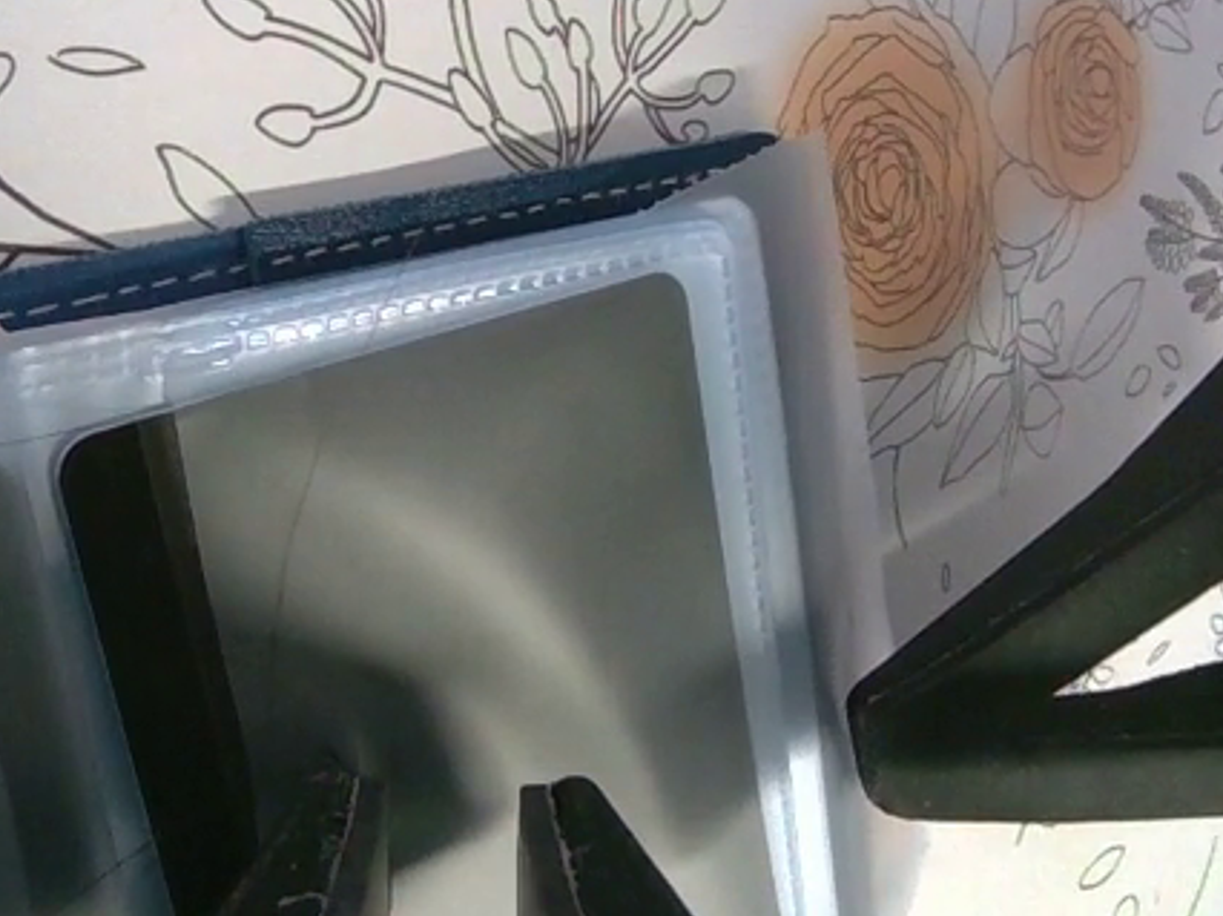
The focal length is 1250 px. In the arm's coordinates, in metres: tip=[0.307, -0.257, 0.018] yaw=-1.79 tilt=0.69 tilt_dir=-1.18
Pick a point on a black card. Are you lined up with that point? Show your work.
Black card: pixel (153, 633)
Where the gripper would land if it went straight down: (427, 827)
Offset right in the image ≈ -0.022 m
Offset up in the image ≈ 0.019 m
Image right, in the arm's axes = (cos(yaw), sin(yaw)) = (cos(-1.79), sin(-1.79)) = (-0.217, -0.976)
Image up, in the arm's axes = (-sin(yaw), cos(yaw)) = (0.976, -0.217)
Move = offset right * image right + offset up * image up = -0.022 * (-0.217, -0.976) + 0.019 * (0.976, -0.217) = (0.023, 0.017) m
New position = tip + move = (0.307, -0.257) + (0.023, 0.017) = (0.330, -0.240) m
Length of the move = sqrt(0.023^2 + 0.017^2) = 0.029 m
Lined up (within 0.02 m)? 0.029 >= 0.02, so no
